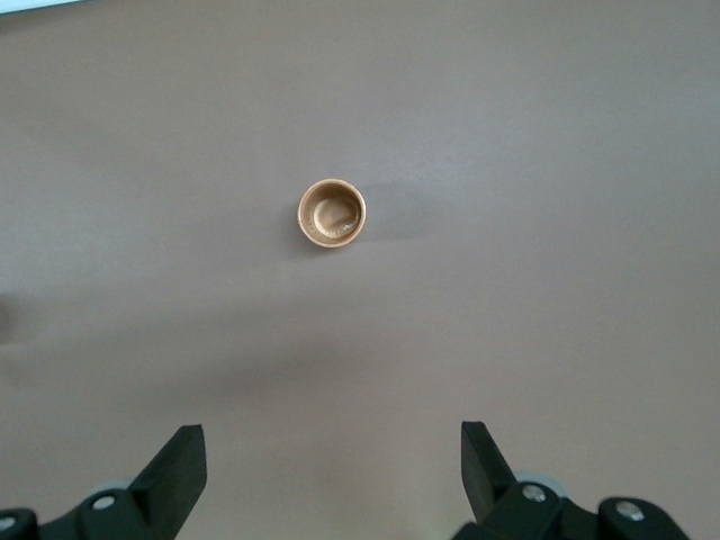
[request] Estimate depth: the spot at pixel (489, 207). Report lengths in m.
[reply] 0.64 meters.
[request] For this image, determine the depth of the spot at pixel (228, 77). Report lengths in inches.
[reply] 24 inches.
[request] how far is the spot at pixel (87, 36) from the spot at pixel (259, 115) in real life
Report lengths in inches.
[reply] 10 inches.
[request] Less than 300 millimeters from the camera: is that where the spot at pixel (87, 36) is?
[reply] No.
